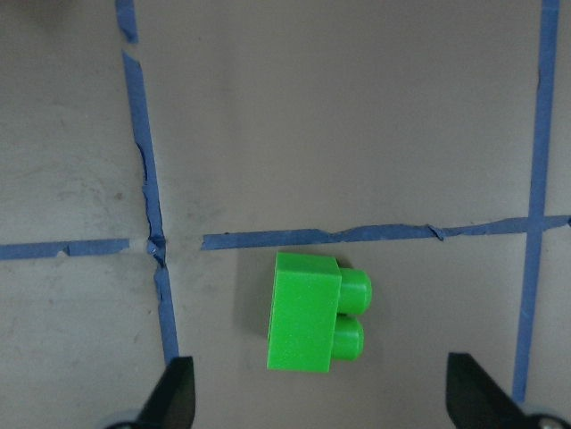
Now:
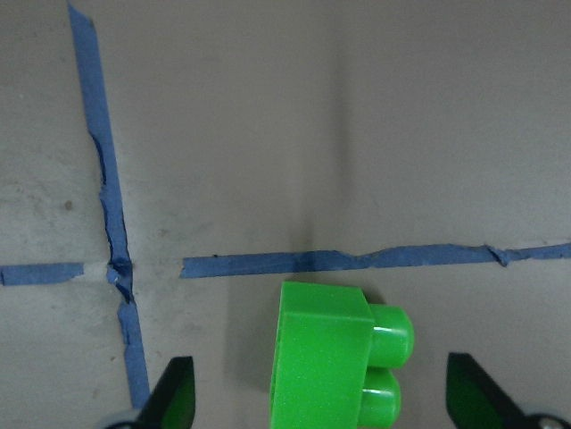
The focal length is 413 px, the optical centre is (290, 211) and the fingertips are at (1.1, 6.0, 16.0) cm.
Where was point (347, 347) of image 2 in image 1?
[323, 297]
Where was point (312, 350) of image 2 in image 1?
[297, 300]
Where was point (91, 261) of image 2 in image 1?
[135, 237]
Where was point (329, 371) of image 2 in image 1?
[309, 315]
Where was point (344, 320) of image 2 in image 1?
[320, 277]
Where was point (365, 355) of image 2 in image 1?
[335, 303]
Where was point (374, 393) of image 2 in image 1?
[343, 333]
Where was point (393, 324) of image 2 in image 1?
[357, 282]
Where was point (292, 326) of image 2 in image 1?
[283, 282]
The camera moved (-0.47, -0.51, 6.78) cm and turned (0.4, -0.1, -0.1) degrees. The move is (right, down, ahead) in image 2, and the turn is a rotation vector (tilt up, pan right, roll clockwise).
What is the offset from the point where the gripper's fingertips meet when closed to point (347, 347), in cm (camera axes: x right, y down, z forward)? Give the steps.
Match in image 1: (323, 297)
Lens distortion: small
Corrected for the turn = (323, 297) rotated by (-0.4, 0.1, 0.1) degrees = (324, 300)
Shift in y = 300 − 347 = -47 px
Pixels from centre = 300 − 211 = 89 px
Depth = (focal length × move down − pixels from centre × move ahead) / shift = (413 × (-0.51) − 89 × 6.78) / (-47) = (-210.63 − 603.42) / (-47) = -814.05 / (-47) = 17.3 cm
Right of the camera = (x − centre x) × depth / focal length = (347 − 290) × 17.3 / 413 = 2.4 cm
Down from the camera = (y − centre y) × depth / focal length = (347 − 211) × 17.3 / 413 = 5.7 cm
Offset = (right, down, depth) − fingertips = (2.4, 5.7, 17.3) − (1.1, 6.0, 16.0) = (1.3, -0.3, 1.3) cm
Between the fingers? maybe
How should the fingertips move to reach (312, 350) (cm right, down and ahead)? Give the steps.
Match in image 1: (297, 300)
Lens distortion: small
Corrected for the turn = (297, 300) rotated by (-0.4, 0.1, 0.1) degrees = (298, 303)
Shift in y = 303 − 350 = -47 px
Pixels from centre = 303 − 211 = 92 px
Depth = (focal length × move down − pixels from centre × move ahead) / shift = (413 × (-0.51) − 92 × 6.78) / (-47) = (-210.63 − 623.76) / (-47) = -834.39 / (-47) = 17.8 cm
Right of the camera = (x − centre x) × depth / focal length = (312 − 290) × 17.8 / 413 = 0.9 cm
Down from the camera = (y − centre y) × depth / focal length = (350 − 211) × 17.8 / 413 = 6.0 cm
Offset = (right, down, depth) − fingertips = (0.9, 6.0, 17.8) − (1.1, 6.0, 16.0) = (-0.2, 0.0, 1.8) cm
Between the fingers? no
